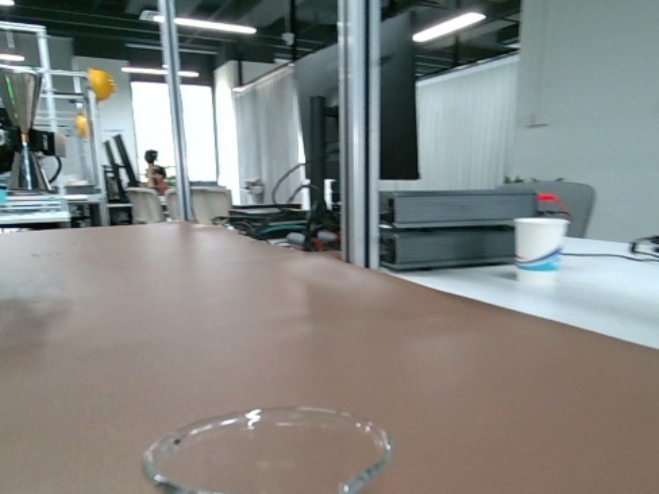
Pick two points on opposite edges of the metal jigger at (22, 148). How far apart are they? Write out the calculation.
Actual size ≈ 12.0 cm
Opposite edges: (16, 69), (26, 191)
Size in the image = √((26 - 16)² + (191 - 69)²) = 122 px
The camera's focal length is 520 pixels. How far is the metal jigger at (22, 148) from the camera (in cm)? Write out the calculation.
Depth = focal length · actual size / size in the image = 520 · 12.0 / 122 = 51.1 cm
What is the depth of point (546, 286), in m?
0.703
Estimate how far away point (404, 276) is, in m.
0.795
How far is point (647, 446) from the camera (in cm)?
26.1
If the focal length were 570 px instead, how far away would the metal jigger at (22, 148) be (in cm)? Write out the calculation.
Depth = focal length · actual size / size in the image = 570 · 12.0 / 122 = 56.1 cm
